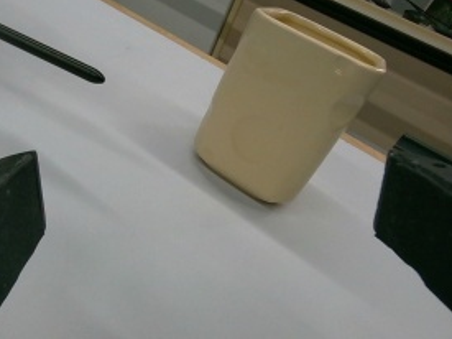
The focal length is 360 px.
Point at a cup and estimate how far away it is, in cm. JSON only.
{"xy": [286, 99], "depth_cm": 20.5}
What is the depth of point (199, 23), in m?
1.514
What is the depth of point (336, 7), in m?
0.995
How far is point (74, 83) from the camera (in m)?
0.288
